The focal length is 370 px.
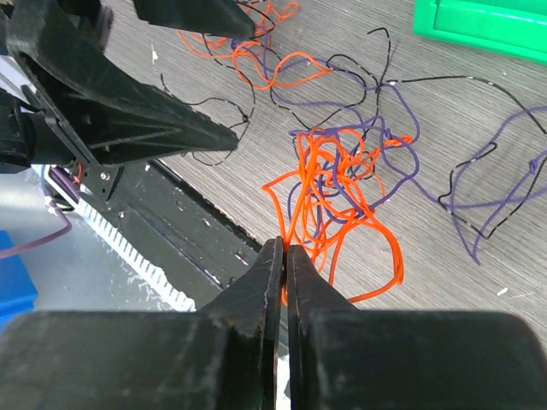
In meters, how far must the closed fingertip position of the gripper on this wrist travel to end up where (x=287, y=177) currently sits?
0.207

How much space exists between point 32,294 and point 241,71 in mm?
469

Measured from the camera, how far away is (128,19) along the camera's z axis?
17.57 inches

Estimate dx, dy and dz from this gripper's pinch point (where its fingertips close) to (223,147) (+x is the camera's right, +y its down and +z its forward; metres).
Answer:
(-0.033, -0.051, 0.068)

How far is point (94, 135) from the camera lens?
189 millimetres

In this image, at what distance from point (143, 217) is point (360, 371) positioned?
453 mm

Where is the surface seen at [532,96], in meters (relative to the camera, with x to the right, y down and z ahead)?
(0.185, -0.078, 0.254)

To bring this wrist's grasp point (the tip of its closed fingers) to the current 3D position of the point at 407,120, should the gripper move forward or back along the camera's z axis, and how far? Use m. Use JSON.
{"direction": "forward", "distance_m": 0.148}

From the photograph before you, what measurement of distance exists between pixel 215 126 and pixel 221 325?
0.177m

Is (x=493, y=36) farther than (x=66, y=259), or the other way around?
(x=66, y=259)

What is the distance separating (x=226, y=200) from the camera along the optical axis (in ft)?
1.296

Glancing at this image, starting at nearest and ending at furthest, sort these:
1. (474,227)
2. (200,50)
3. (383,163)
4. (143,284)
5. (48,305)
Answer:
(474,227), (383,163), (200,50), (143,284), (48,305)

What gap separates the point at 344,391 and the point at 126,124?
7.57 inches

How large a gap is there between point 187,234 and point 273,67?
0.204 m

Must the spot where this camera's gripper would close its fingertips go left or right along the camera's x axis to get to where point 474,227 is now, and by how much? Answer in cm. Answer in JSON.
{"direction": "right", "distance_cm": 15.2}

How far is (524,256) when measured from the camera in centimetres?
26.3

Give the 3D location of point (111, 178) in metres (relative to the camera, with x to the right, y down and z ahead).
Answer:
(-0.202, -0.034, 0.471)

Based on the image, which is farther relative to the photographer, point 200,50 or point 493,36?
point 200,50

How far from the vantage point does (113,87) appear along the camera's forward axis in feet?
0.524

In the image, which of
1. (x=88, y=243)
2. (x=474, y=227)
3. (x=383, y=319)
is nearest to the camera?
(x=383, y=319)

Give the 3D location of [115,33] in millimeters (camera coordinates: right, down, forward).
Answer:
(-192, -210, 459)

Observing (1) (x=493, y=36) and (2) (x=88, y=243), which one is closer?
(1) (x=493, y=36)

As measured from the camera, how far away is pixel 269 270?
0.108 m

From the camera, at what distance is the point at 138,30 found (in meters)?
0.439

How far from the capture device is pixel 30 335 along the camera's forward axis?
3.4 cm

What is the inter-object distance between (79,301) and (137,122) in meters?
0.427

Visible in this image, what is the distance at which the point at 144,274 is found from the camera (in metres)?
0.459
